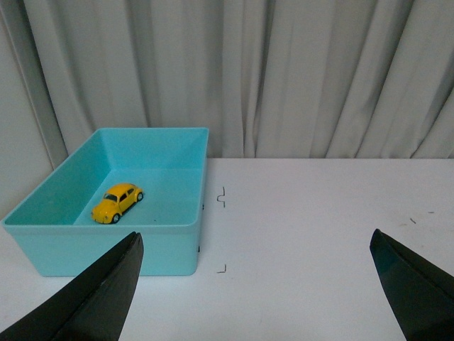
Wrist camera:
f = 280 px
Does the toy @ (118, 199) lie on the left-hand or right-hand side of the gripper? Left!
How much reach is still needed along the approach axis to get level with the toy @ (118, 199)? Roughly 12.6 inches ahead of the tips.
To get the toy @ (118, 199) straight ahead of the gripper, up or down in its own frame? Move down.
